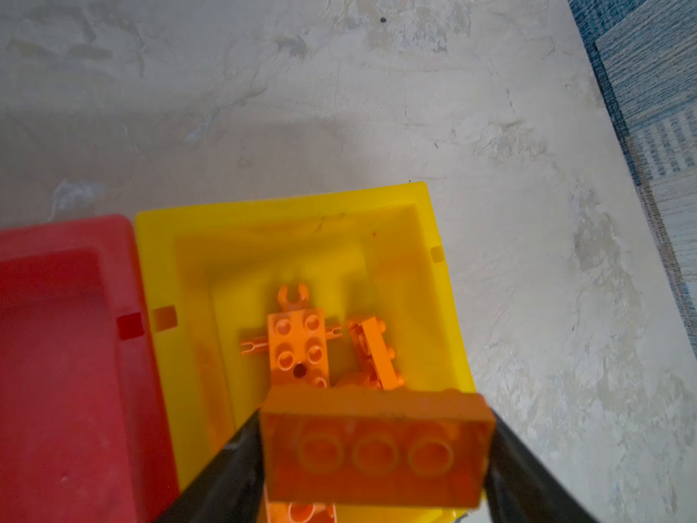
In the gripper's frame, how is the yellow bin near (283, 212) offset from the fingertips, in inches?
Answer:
1.3 inches to the left, 1.9 inches up, 2.0 inches forward
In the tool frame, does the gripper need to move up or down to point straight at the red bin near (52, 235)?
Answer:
up
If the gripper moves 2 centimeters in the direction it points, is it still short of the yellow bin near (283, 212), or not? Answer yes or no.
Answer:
yes
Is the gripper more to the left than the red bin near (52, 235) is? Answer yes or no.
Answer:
no
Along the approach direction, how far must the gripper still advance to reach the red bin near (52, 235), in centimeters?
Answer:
~2.2 centimeters
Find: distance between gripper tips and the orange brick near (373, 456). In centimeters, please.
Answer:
~1.9 centimeters
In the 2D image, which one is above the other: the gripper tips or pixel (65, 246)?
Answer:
pixel (65, 246)
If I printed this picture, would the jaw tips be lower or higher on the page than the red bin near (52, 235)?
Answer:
lower
